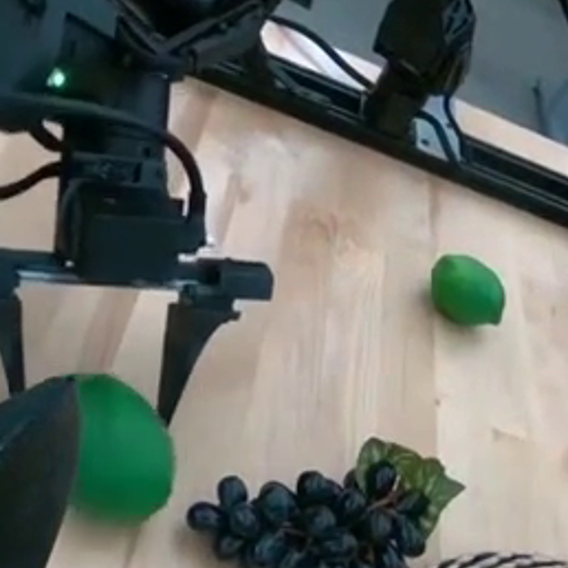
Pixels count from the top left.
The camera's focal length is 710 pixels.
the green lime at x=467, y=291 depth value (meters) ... 0.568
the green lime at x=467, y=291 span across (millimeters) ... 55
